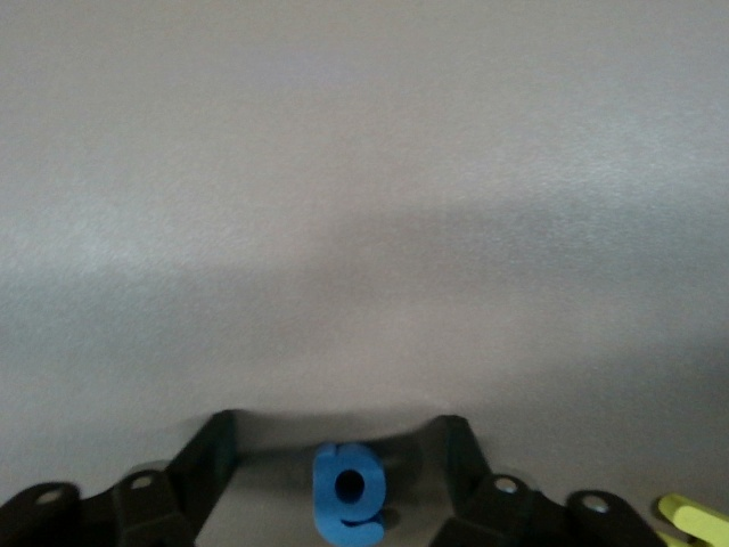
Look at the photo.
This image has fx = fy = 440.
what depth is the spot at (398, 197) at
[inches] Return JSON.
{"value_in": 5.7}
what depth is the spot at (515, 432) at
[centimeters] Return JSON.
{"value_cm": 14.9}
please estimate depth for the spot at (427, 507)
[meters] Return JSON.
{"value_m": 0.151}
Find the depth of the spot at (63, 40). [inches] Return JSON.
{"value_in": 5.6}
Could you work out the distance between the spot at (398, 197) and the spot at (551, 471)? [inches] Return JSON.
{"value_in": 4.2}
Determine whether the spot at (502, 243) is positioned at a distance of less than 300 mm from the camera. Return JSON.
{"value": true}
